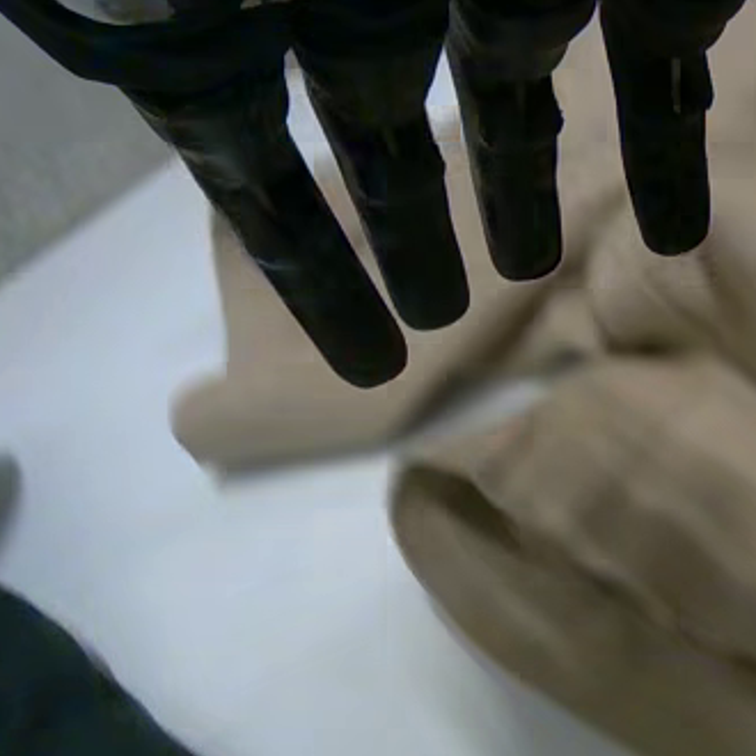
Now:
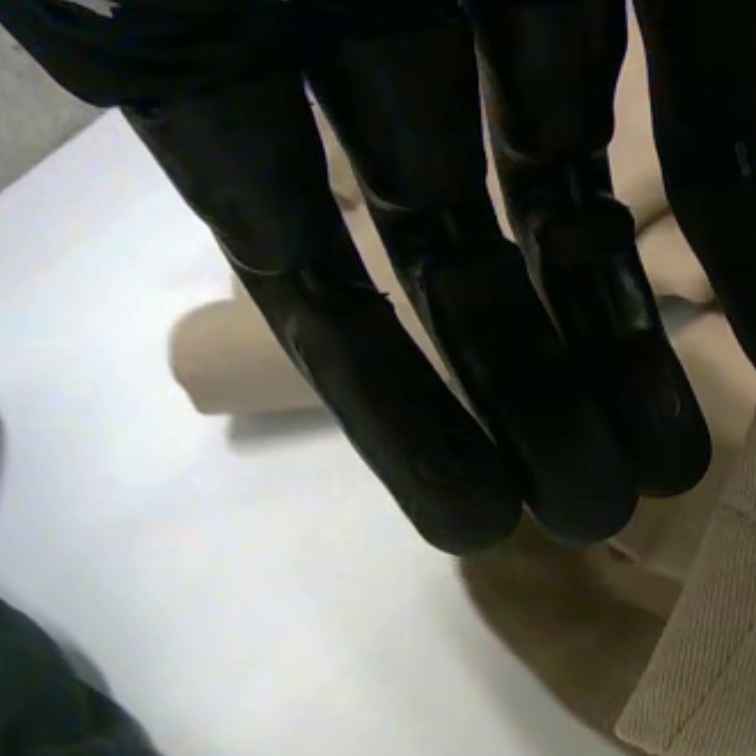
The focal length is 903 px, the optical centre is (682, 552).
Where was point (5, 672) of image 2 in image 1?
[30, 656]
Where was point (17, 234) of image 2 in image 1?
[32, 309]
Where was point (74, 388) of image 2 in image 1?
[84, 437]
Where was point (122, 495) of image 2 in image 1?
[126, 523]
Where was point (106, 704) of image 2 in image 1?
[112, 684]
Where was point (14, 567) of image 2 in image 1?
[30, 584]
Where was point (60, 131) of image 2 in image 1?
[73, 220]
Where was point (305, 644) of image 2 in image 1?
[281, 633]
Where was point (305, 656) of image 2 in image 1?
[281, 642]
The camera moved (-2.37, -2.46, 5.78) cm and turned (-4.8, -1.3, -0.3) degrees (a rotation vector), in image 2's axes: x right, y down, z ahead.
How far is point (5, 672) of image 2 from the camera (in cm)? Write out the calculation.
In image 1: (30, 656)
Lens distortion: too large to triangulate
Estimated depth ≈ 24.4 cm
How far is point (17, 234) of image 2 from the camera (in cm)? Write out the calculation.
In image 1: (32, 309)
Lens distortion: too large to triangulate
Estimated depth ≈ 50.3 cm
